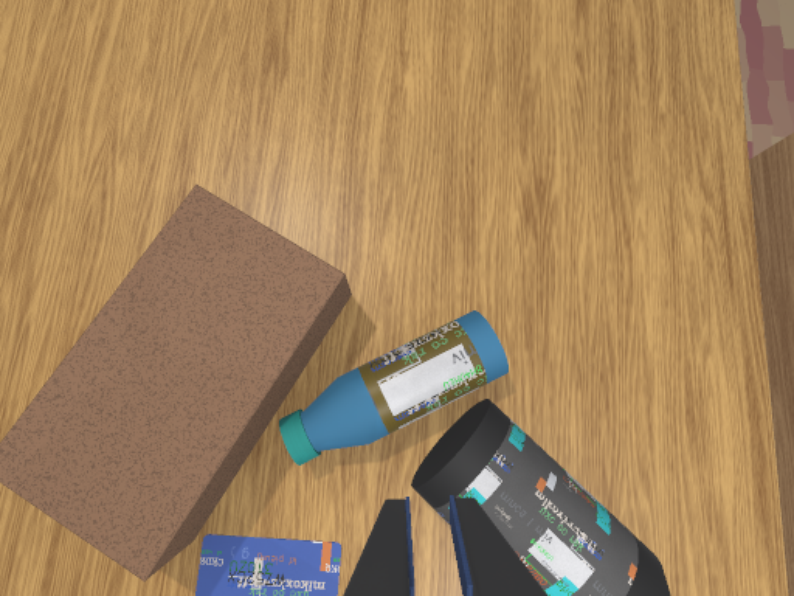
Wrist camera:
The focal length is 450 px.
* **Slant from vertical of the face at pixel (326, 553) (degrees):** 90 deg
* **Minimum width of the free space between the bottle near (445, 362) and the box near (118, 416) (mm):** 8 millimeters
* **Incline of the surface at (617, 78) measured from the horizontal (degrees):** 0 deg
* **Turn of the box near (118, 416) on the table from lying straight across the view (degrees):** 59 deg
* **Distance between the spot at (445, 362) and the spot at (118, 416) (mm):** 177 millimeters
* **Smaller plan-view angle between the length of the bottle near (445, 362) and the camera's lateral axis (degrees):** 26 deg
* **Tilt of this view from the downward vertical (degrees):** 11 deg
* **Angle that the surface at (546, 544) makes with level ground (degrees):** 7 deg
